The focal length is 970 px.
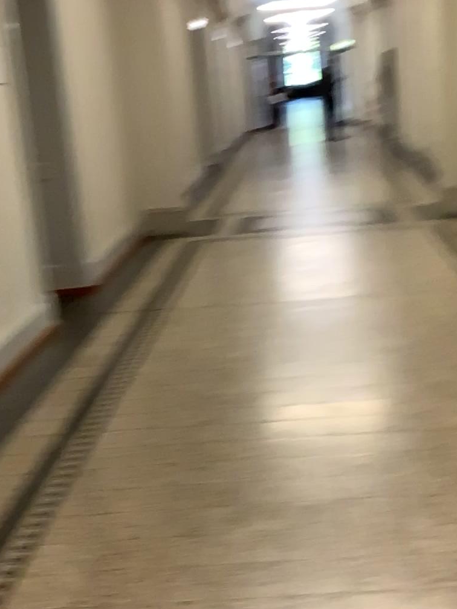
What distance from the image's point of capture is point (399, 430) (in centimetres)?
392

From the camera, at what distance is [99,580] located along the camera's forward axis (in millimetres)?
2963

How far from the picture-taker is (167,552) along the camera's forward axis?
3.08 metres

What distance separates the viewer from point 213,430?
4.10m

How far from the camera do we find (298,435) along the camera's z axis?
3.97m

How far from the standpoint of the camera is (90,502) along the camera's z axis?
351cm

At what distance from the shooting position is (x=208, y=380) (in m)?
4.76
